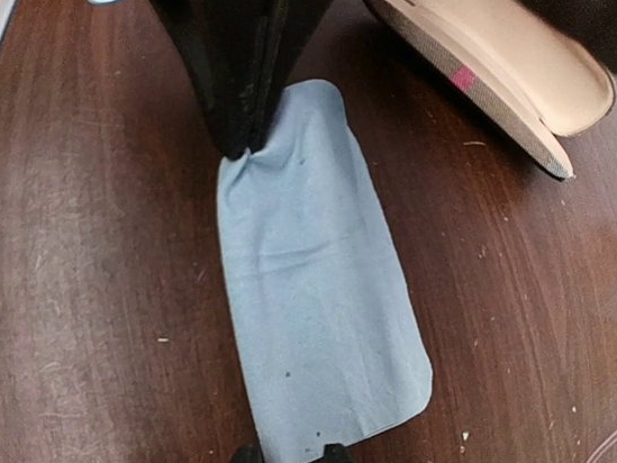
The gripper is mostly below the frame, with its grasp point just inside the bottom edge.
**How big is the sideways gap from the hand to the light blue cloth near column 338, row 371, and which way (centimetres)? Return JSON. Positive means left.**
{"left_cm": -1.7}

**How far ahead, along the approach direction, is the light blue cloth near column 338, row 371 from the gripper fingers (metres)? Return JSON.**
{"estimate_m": 0.041}

